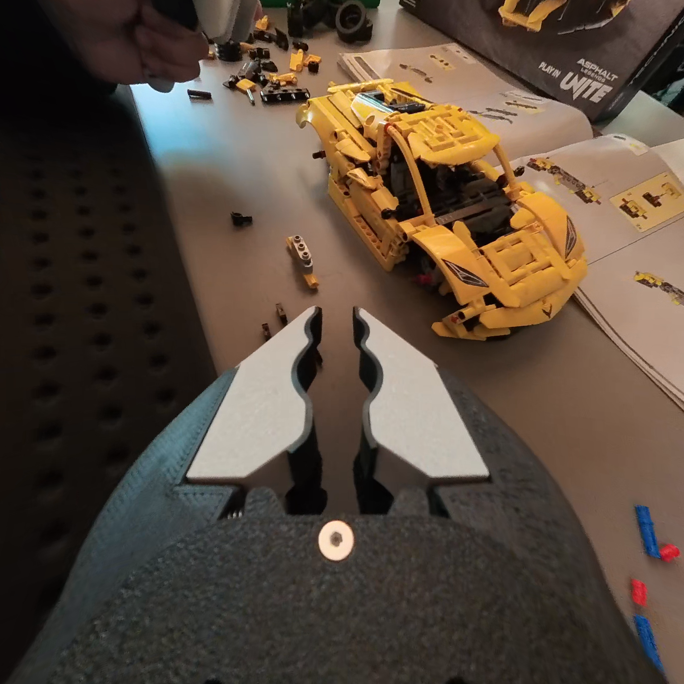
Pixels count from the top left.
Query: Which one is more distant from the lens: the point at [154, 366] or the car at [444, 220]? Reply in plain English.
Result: Of the point at [154, 366] and the car at [444, 220], the more distant from the viewpoint is the car at [444, 220].
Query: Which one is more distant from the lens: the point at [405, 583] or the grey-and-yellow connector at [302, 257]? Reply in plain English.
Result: Of the point at [405, 583] and the grey-and-yellow connector at [302, 257], the more distant from the viewpoint is the grey-and-yellow connector at [302, 257].
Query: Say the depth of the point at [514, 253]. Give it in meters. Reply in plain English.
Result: From where the picture was taken, the point at [514, 253] is about 0.192 m away.
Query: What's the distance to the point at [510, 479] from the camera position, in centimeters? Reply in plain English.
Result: The point at [510, 479] appears at a camera distance of 6.3 cm.
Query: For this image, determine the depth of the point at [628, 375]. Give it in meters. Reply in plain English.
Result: The estimated depth of the point at [628, 375] from the camera is 0.205 m.
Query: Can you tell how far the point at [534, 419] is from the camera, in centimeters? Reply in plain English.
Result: From the viewpoint of this photo, the point at [534, 419] is 18.4 cm away.
